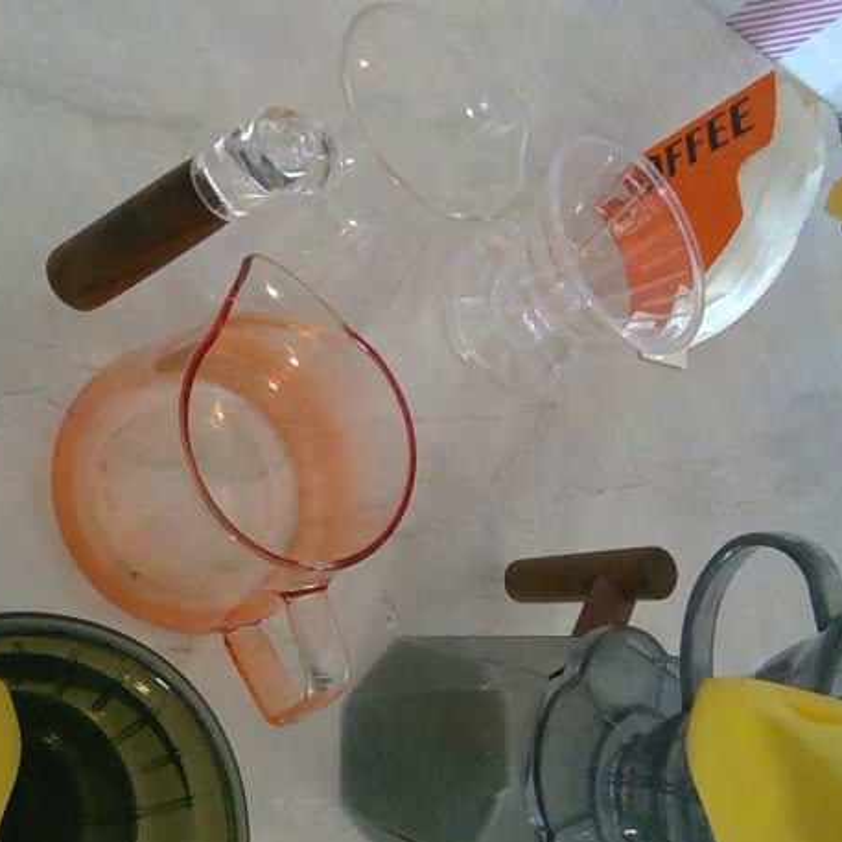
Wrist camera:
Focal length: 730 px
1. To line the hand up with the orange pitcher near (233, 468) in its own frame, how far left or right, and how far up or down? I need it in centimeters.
Left: 4.4 cm and down: 5.8 cm.
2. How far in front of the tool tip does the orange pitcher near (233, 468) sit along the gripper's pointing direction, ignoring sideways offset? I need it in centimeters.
17.8 cm.
